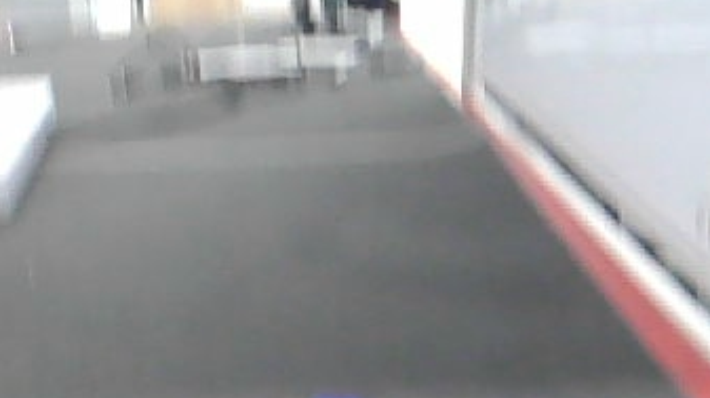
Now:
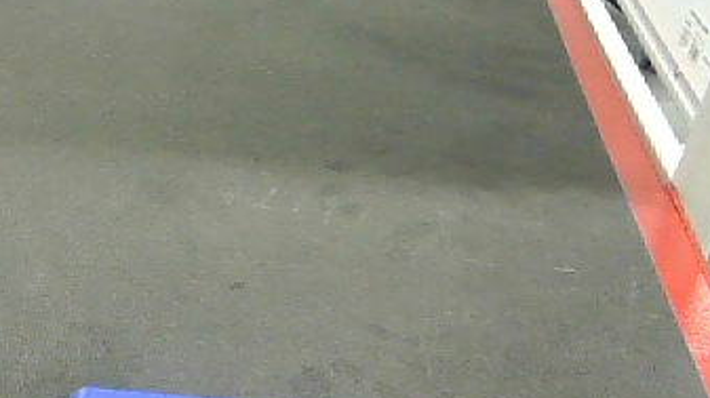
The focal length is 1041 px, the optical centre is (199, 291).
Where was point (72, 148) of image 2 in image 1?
out of view
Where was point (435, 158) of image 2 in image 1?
[469, 374]
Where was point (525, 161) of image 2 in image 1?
[564, 366]
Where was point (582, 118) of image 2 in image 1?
[615, 323]
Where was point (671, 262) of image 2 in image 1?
out of view
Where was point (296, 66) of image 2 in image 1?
[313, 312]
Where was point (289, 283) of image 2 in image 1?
out of view
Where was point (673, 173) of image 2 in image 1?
out of view
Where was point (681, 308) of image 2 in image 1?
out of view
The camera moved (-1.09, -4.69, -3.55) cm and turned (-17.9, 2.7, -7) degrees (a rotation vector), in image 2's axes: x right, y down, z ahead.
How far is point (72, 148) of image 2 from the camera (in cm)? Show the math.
In image 1: out of view, so can't triangulate
Depth: about 66.4 cm
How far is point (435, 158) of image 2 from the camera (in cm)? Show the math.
In image 1: (469, 374)
Lens distortion: small
With the camera's turn undone = (469, 374) rotated by (17.9, -2.7, 7) degrees = (430, 76)
Parallax in y = 76 - 158 = -82 px
Pixels from centre = 76 - 291 = -215 px
Depth = (focal length * move down - pixels from centre * move ahead) / parallax = (1041 * (-4.69) - (-215) * (-3.55)) / (-82) = (-4882.29 - 763.25) / (-82) = -5645.54 / (-82) = 68.8 cm
